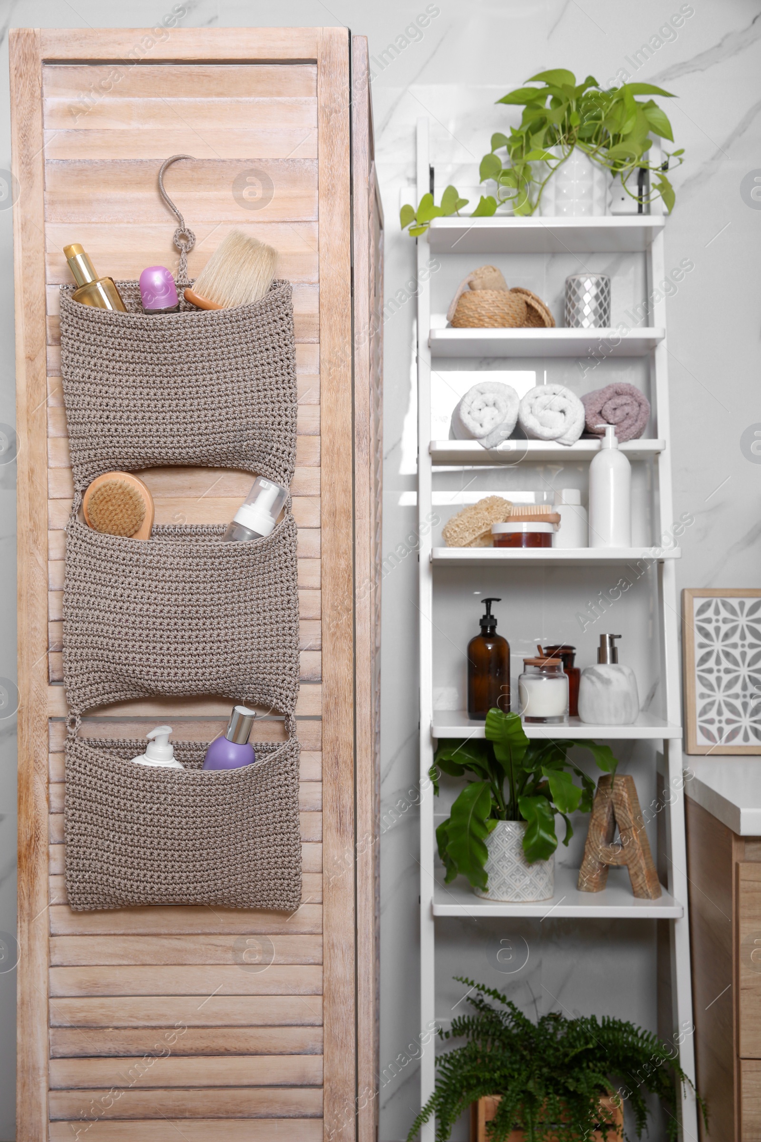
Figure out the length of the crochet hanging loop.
I'd put the crochet hanging loop at 14 cm.
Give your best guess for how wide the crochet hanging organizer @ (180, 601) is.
It's about 25 cm across.
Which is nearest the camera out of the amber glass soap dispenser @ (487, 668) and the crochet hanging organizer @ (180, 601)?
The crochet hanging organizer, by the look of it.
